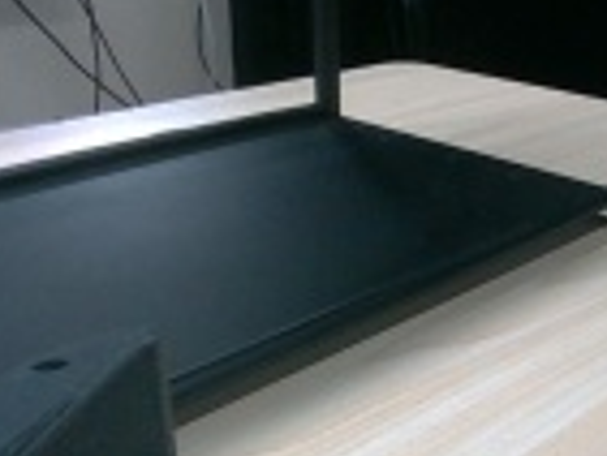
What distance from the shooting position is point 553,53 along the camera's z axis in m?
1.298

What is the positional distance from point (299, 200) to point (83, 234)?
0.284 ft

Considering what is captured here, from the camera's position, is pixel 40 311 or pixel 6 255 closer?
pixel 40 311

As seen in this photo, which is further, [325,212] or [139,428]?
[325,212]

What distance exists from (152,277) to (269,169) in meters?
0.122

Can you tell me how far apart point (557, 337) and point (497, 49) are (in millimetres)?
1112

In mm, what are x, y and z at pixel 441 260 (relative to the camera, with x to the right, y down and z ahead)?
(51, 12, 347)

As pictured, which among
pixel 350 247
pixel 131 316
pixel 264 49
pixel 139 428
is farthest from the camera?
pixel 264 49

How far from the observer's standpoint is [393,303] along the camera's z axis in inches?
12.74

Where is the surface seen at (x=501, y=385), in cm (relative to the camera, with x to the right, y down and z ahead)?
(6.1, 4.9, 28.7)

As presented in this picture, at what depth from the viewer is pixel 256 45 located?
1501 millimetres

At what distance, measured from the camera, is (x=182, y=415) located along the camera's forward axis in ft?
0.905

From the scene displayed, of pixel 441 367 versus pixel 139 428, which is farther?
pixel 441 367

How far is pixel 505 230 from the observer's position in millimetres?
372

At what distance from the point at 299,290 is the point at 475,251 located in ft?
0.225

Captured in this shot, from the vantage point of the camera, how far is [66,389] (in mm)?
84

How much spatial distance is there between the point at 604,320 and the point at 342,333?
3.75 inches

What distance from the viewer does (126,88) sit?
5.853ft

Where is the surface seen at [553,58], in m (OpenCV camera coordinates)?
(0.350, -0.242, 1.301)

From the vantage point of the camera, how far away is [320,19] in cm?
51.3

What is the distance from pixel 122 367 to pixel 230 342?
0.216m

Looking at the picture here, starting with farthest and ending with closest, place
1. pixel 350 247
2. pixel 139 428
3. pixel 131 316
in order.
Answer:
pixel 350 247
pixel 131 316
pixel 139 428

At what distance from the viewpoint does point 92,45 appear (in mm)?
1733
